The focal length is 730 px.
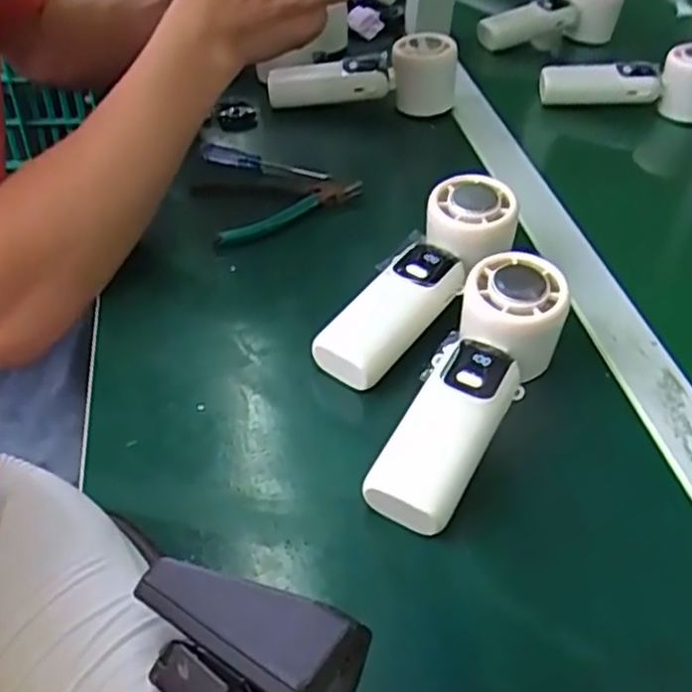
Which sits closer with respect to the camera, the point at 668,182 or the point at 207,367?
the point at 207,367

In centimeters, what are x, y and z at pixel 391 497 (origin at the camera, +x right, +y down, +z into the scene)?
(2.1, 6.9, 33.1)

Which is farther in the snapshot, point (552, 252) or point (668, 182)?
point (668, 182)

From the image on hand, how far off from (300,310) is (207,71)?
161mm

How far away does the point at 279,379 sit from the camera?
0.414 meters

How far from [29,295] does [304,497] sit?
0.646 ft

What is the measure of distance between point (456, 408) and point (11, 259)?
0.249 meters

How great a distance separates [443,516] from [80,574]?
15.6cm

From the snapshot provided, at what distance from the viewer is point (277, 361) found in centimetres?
42.3

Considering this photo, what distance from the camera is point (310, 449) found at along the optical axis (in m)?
0.377

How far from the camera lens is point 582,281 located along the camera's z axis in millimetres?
483

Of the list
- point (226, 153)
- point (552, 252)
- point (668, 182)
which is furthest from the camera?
point (668, 182)

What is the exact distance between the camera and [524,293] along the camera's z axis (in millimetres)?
385

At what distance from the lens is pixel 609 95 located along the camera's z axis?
656 mm

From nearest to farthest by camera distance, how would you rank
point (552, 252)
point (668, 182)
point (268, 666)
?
point (268, 666), point (552, 252), point (668, 182)

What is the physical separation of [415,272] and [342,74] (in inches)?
10.27

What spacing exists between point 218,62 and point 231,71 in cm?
1.9

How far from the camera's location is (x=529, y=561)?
0.339 m

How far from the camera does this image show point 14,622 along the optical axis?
23.9 centimetres

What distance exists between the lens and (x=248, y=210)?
0.523 m

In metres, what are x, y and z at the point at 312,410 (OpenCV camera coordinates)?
(-0.019, 0.036, 0.400)

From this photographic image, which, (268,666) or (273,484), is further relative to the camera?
(273,484)

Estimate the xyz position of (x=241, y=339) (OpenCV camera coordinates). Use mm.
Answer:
(-62, -4, 432)
